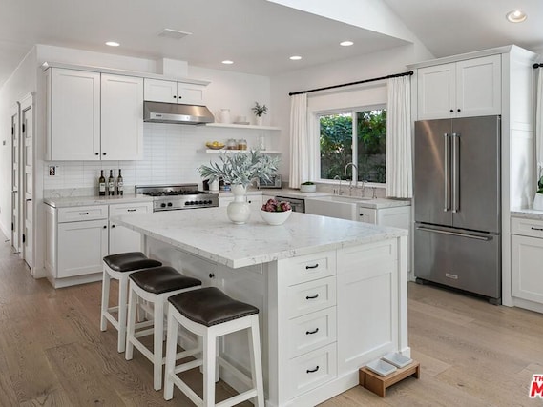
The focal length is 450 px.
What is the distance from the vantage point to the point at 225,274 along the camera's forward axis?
2.69 meters

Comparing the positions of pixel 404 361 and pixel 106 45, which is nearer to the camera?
pixel 404 361

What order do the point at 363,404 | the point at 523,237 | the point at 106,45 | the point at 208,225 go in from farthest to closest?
1. the point at 106,45
2. the point at 523,237
3. the point at 208,225
4. the point at 363,404

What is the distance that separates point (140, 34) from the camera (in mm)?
4625

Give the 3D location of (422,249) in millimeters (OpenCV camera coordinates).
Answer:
(1611, 489, 4822)

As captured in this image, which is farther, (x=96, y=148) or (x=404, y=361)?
(x=96, y=148)

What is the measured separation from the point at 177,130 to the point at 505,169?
394 centimetres

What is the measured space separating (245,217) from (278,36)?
247 cm

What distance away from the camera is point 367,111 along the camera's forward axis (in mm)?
5668

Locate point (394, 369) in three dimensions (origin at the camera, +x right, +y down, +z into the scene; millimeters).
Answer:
(734, 990, 2690)

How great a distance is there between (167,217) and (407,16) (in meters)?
3.25

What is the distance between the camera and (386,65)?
5.22 m

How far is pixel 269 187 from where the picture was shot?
664 cm

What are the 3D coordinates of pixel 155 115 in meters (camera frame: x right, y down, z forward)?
(-1.35, -1.02, 5.23)

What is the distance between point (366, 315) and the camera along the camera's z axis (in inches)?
108

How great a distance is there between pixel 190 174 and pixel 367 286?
3950mm

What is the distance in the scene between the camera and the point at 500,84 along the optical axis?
4132 millimetres

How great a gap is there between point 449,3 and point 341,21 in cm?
106

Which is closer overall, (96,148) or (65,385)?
(65,385)

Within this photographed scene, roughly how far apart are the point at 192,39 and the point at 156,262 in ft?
8.80

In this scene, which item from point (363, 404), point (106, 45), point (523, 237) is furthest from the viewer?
point (106, 45)

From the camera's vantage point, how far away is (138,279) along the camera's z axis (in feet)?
9.37

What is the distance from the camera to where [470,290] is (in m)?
4.39
